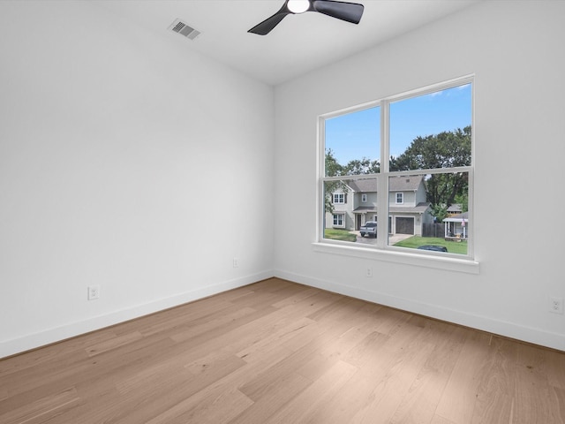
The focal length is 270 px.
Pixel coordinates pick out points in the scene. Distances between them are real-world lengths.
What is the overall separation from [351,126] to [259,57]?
143 cm

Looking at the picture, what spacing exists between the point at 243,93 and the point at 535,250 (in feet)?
11.8

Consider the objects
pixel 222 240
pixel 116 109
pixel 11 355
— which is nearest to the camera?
pixel 11 355

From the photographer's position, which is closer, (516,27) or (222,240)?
(516,27)

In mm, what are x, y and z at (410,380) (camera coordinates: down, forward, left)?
(1110, 1806, -848)

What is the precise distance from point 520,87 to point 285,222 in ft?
9.62

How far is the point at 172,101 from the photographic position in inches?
119

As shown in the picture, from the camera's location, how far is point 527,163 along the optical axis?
2262 millimetres

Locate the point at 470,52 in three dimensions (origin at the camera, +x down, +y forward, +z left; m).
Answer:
(-1.46, 2.51, -1.73)

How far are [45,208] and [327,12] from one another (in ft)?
8.87

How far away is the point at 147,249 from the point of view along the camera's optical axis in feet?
9.39

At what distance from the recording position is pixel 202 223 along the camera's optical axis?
11.0ft

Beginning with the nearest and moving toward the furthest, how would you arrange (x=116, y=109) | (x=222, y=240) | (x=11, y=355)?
(x=11, y=355) → (x=116, y=109) → (x=222, y=240)

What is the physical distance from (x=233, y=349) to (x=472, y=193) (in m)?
2.55

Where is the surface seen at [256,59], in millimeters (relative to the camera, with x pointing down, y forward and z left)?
(-1916, 3441, 328)

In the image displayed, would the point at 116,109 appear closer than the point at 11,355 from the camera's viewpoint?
No

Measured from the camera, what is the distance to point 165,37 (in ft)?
9.68

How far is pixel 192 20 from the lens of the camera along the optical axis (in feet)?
8.88

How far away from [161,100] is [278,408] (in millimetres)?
2979

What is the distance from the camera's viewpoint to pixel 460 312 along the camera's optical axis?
2.58m

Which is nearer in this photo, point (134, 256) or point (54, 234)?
point (54, 234)

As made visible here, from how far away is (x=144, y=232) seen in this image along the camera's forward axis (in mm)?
2832

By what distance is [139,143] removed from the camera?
2.78 m
